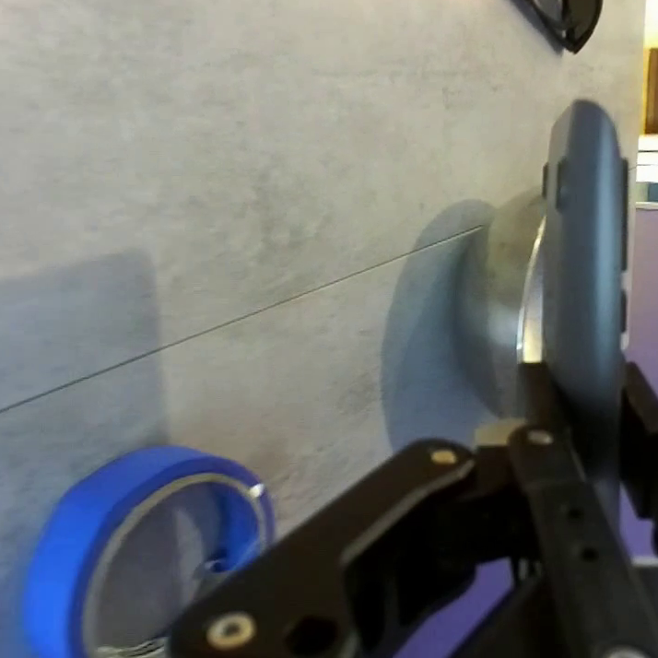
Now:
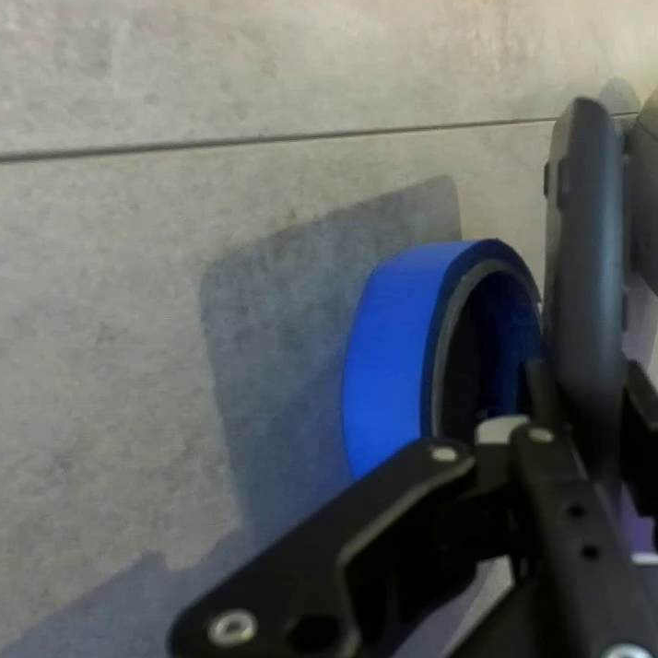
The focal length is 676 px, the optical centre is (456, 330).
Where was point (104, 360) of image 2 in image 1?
out of view
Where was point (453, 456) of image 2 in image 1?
on the gripper
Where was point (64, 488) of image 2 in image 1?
out of view
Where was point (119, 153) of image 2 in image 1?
out of view
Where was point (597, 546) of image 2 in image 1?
on the gripper
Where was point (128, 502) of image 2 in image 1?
out of view
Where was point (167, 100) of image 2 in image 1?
out of view
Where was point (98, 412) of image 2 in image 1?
out of view
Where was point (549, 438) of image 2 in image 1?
on the gripper
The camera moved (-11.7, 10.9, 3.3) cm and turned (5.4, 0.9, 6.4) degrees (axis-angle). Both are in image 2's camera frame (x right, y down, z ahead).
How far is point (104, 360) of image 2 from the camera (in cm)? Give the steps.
Match in image 1: out of view, so can't triangulate
Depth ≈ 12.0 cm
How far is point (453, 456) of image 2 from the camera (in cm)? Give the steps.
Match in image 1: it moves with the camera, so can't triangulate
Depth ≈ 11.9 cm
